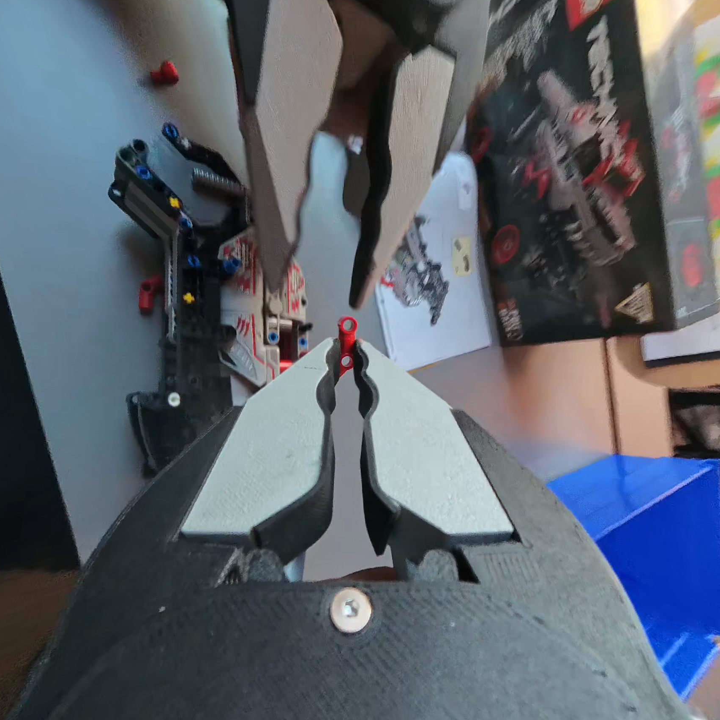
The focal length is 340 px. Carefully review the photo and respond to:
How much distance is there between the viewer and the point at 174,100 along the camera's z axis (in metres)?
0.217

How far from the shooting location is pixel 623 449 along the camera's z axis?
492 millimetres

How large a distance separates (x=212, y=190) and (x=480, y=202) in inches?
10.55

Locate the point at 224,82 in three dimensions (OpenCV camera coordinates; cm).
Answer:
(-9.1, -18.4, 23.4)

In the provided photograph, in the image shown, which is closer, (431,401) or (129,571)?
(129,571)

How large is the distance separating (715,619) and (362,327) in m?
0.545

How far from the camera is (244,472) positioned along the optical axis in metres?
0.074

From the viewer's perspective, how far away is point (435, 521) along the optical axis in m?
0.065

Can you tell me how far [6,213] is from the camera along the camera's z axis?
173mm

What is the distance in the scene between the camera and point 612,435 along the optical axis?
47.9 centimetres

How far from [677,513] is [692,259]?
33.8cm

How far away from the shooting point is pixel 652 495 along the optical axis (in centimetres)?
32.1

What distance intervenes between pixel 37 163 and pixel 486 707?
0.906 feet

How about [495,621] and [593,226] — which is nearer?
[495,621]

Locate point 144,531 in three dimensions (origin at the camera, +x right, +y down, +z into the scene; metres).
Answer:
(-0.041, 0.032, 0.061)

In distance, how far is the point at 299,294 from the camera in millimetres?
199

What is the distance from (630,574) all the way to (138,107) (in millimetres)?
722

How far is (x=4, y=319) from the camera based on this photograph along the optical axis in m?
0.222

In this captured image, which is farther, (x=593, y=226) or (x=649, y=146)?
(x=593, y=226)

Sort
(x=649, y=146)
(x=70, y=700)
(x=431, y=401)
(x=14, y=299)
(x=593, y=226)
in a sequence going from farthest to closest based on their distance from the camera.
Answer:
(x=593, y=226) > (x=649, y=146) > (x=14, y=299) > (x=431, y=401) > (x=70, y=700)

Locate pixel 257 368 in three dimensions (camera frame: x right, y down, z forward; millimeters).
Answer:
(-54, 5, 174)

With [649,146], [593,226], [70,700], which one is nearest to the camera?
[70,700]

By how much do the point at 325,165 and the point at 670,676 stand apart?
0.596 m
